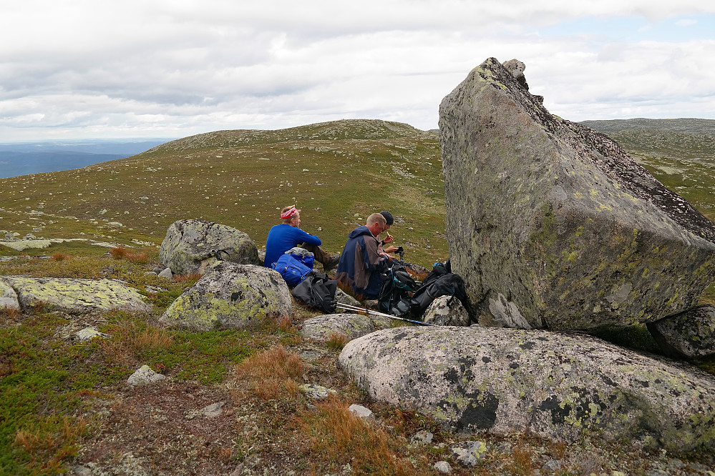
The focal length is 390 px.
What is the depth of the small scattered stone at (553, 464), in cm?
531.6
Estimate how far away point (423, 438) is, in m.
5.996
